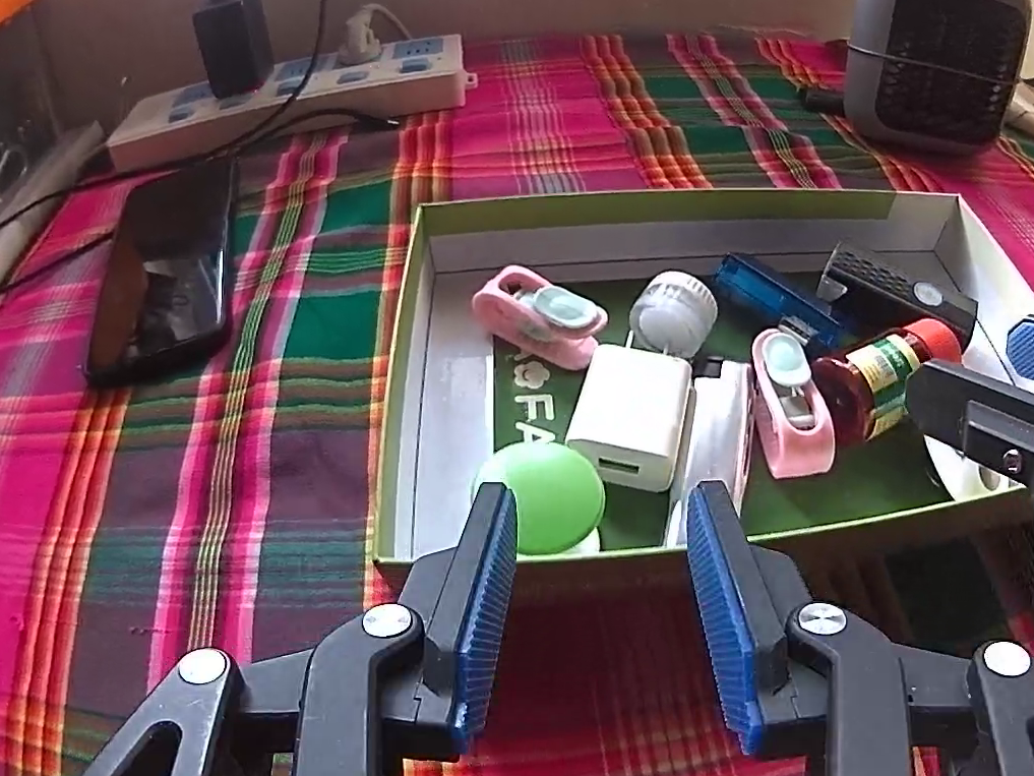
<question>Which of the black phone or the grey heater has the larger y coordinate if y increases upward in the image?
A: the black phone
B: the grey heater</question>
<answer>B: the grey heater</answer>
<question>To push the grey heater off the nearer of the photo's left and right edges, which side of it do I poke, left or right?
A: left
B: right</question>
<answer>A: left</answer>
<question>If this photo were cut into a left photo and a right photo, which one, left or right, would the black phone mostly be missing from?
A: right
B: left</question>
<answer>A: right</answer>
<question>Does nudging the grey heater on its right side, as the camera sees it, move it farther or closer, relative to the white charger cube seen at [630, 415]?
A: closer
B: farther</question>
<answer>A: closer</answer>
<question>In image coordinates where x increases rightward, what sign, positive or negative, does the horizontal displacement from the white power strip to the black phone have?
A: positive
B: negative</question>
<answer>B: negative</answer>
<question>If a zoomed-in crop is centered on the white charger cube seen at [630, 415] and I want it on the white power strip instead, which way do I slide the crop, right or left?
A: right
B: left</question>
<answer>B: left</answer>
